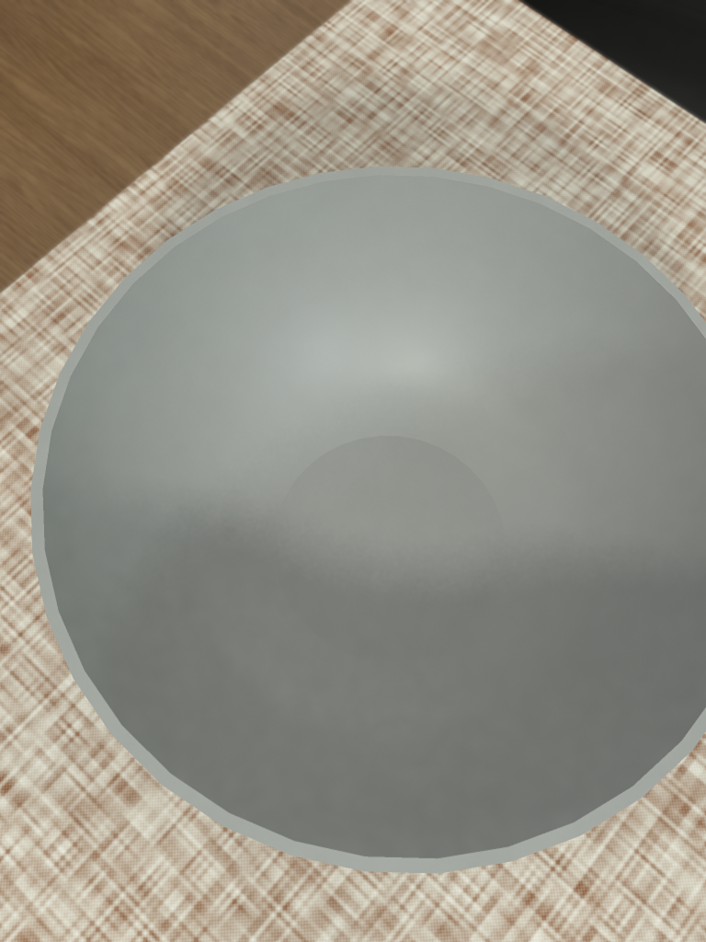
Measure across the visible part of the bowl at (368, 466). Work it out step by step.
True size ≈ 18.4 cm
Opposite edges: (368, 167), (368, 871)
Size in the image = 871 - 167 = 704 px
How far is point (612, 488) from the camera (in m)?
0.28
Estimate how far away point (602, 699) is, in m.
0.25
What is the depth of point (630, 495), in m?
0.27
